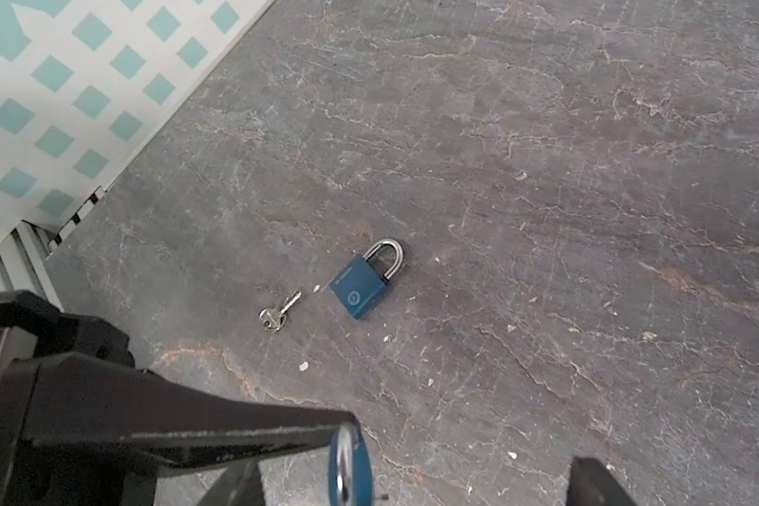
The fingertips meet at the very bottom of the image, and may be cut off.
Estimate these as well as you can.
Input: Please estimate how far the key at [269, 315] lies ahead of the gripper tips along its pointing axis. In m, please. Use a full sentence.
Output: The remaining forward travel before the fingers are even with the key at [269, 315] is 0.291 m.
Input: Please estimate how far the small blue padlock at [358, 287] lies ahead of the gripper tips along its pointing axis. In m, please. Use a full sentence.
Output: The remaining forward travel before the fingers are even with the small blue padlock at [358, 287] is 0.277 m.
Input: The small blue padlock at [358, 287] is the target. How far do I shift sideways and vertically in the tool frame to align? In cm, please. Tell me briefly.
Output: It's 4.1 cm to the left and 15.3 cm down.
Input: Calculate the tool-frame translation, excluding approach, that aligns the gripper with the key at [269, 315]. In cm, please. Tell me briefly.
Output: It's 11.8 cm to the left and 19.0 cm down.
